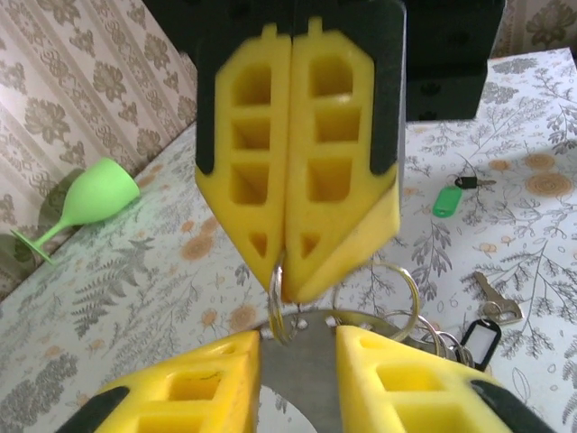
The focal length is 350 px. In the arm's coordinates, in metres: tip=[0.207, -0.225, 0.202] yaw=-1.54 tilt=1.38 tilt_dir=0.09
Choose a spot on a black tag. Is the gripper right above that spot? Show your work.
Black tag: pixel (481, 337)
Going straight down, the gripper lands at: (298, 345)
Offset right in the image ≈ 0.086 m
Offset up in the image ≈ 0.098 m
Image right, in the arm's axes = (cos(yaw), sin(yaw)) = (cos(-1.54), sin(-1.54)) = (0.031, -1.000)
Image up, in the arm's axes = (-sin(yaw), cos(yaw)) = (1.000, 0.031)
Move = offset right × image right + offset up × image up = 0.086 × (0.031, -1.000) + 0.098 × (1.000, 0.031) = (0.101, -0.083) m
New position = tip + move = (0.207, -0.225) + (0.101, -0.083) = (0.308, -0.308) m
Distance to move = √(0.101² + (-0.083)²) = 0.131 m
Lined up (within 0.02 m)? 0.131 ≥ 0.02, so no
